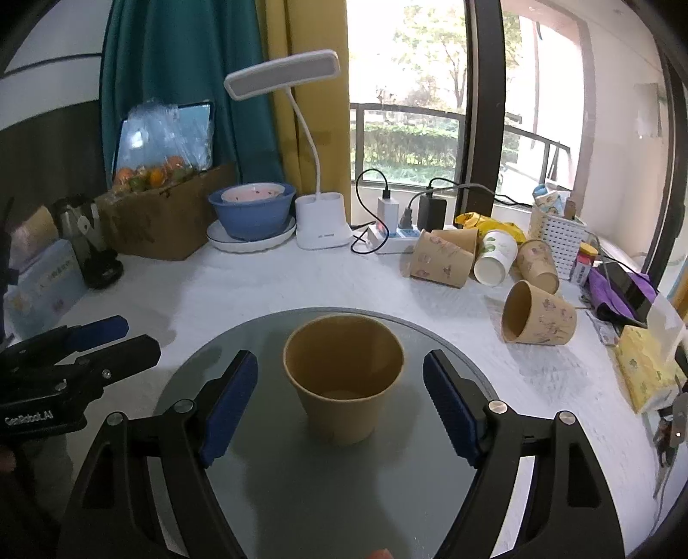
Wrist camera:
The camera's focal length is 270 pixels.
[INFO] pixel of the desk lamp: (320,223)
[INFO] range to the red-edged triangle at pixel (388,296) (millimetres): red-edged triangle not found
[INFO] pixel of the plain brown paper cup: (344,383)
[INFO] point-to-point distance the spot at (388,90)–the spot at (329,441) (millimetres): 1938
